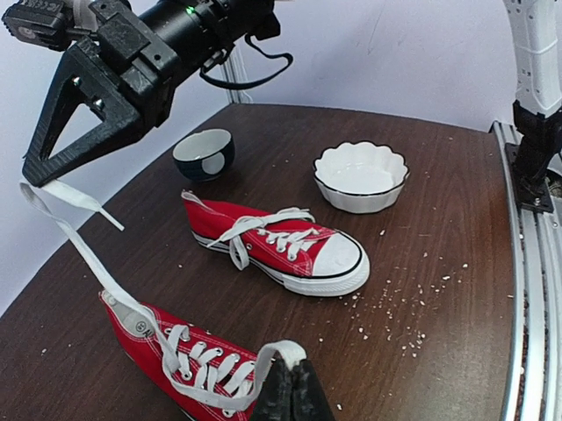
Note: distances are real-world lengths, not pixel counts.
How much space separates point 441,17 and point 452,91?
6.87 inches

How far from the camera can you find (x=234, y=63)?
30.73 inches

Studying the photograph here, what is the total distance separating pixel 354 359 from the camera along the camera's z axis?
0.857 ft

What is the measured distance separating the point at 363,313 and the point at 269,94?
0.709m

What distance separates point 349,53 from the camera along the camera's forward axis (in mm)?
631

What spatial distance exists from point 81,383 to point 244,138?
0.548 meters

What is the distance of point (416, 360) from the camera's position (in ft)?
0.809

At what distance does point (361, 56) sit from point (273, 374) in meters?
0.719

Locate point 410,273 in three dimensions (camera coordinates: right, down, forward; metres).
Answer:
(0.142, 0.063, 0.323)

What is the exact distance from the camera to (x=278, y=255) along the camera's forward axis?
313mm

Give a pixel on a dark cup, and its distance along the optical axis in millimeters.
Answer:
(202, 153), 493 millimeters

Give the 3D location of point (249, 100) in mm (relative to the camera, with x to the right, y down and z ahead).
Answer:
(-120, -366, 856)

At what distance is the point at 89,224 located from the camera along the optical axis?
1.594ft

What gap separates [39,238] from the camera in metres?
0.425

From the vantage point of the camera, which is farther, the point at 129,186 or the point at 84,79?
the point at 129,186

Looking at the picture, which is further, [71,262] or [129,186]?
[129,186]

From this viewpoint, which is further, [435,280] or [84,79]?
[435,280]

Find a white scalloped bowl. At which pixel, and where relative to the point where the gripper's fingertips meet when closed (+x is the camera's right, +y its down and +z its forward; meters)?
[362,175], offset (0.114, -0.121, 0.359)

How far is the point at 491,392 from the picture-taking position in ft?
0.667
